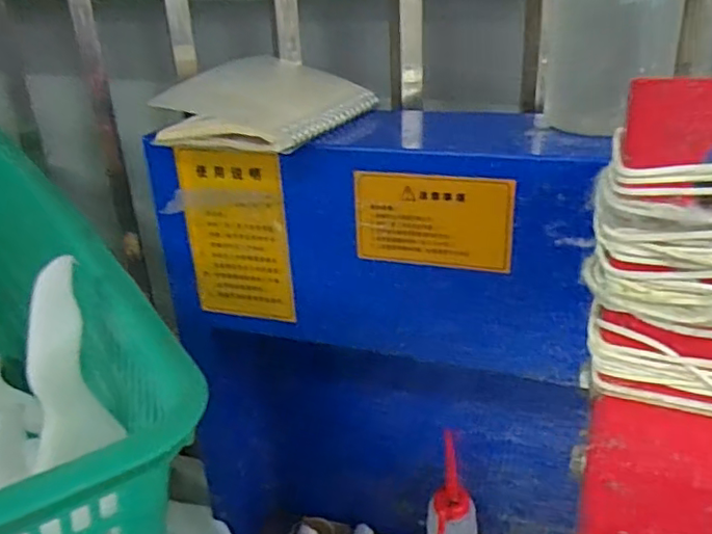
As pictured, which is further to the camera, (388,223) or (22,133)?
(22,133)

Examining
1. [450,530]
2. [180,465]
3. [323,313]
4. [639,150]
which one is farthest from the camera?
[180,465]

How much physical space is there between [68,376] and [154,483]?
0.353ft

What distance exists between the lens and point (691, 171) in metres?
0.160

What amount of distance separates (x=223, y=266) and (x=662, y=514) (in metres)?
0.339

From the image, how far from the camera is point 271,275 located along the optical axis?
0.461 meters

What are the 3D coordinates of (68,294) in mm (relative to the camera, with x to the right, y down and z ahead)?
(-177, 17, 390)

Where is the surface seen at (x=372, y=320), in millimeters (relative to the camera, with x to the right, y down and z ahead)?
(12, 38, 449)

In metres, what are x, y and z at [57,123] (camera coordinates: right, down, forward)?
(-0.325, -0.157, 0.693)

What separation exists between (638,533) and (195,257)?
35.4cm

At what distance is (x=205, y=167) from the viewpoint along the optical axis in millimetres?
439

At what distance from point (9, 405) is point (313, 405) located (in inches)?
12.78

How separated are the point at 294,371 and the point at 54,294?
0.392 meters

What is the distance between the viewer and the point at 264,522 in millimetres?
663

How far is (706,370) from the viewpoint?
0.581 ft

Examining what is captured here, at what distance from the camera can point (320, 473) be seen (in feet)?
2.364

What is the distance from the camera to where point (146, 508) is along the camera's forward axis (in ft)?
1.104

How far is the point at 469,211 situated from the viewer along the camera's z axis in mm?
390

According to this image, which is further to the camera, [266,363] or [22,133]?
[266,363]

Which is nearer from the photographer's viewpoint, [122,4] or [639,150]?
[639,150]

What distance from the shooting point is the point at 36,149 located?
64.9cm

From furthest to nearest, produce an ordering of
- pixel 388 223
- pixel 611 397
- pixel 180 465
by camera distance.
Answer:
pixel 180 465
pixel 388 223
pixel 611 397

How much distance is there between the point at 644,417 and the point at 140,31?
613 millimetres
